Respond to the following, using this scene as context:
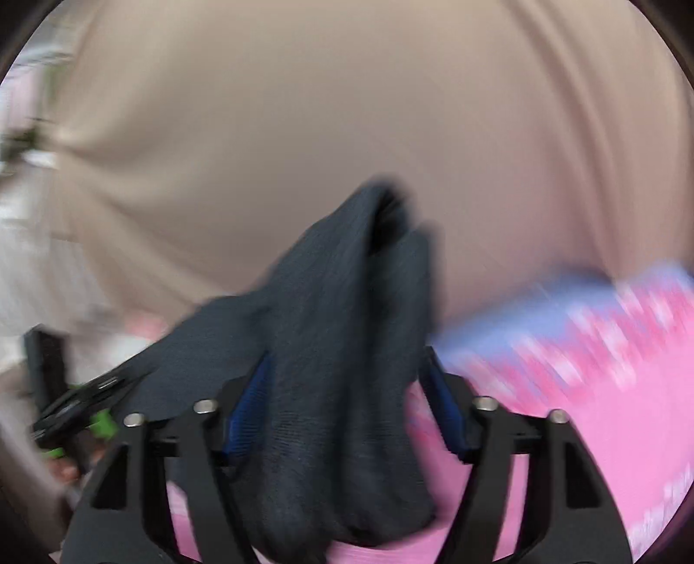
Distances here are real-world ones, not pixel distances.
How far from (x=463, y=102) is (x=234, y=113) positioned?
0.25 m

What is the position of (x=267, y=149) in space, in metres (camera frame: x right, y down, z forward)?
(-0.089, -0.149, 0.262)

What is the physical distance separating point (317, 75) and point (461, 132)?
0.16 m

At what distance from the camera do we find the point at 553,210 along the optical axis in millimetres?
266

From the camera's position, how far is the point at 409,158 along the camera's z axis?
25.3 cm

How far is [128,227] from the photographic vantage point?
382mm

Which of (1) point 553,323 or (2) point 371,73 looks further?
(1) point 553,323

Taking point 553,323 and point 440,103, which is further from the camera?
point 553,323

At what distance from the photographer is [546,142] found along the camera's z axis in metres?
0.21

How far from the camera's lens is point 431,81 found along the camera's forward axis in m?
0.20

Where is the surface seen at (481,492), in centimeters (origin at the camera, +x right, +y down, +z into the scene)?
(3.1, 4.9, 4.2)

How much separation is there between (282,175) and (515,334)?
0.37 m

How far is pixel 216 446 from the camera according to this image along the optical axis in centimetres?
6.2

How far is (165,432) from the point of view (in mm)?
62

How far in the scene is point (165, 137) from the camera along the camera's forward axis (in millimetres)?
263

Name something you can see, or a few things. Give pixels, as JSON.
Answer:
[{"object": "pants", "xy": [347, 347]}]

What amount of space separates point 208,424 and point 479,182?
1.038ft

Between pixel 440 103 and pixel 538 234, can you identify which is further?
pixel 538 234
